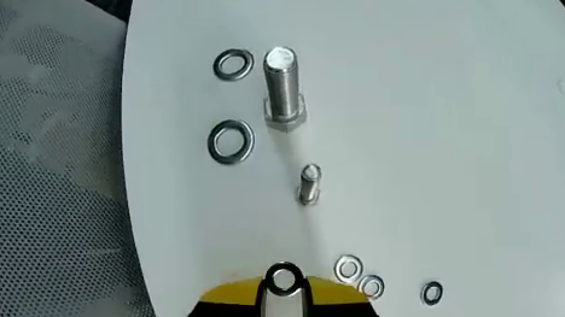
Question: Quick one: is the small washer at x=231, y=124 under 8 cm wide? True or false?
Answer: True.

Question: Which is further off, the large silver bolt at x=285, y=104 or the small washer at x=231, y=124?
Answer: The small washer.

